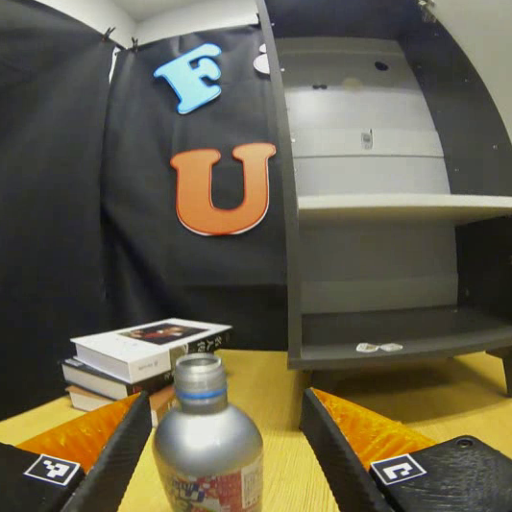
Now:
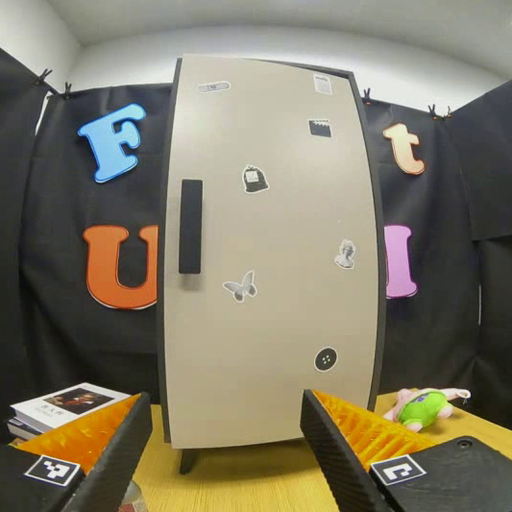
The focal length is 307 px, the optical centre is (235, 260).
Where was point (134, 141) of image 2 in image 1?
[214, 74]
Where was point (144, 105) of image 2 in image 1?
[218, 43]
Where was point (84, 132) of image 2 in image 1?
[159, 72]
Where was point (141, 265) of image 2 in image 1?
[238, 186]
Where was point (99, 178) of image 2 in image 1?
[182, 109]
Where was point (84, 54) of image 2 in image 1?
[140, 25]
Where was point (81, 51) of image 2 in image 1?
[136, 24]
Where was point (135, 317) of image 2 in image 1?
[234, 242]
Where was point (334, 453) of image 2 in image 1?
on the gripper
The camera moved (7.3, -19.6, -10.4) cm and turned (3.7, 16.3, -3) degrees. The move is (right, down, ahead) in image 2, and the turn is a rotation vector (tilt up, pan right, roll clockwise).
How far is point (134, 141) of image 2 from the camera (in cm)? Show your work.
In image 1: (214, 74)
Lens distortion: too large to triangulate
Depth by eye ≈ 95.1 cm
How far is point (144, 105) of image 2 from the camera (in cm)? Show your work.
In image 1: (218, 43)
Lens distortion: too large to triangulate
Depth by eye ≈ 97.6 cm
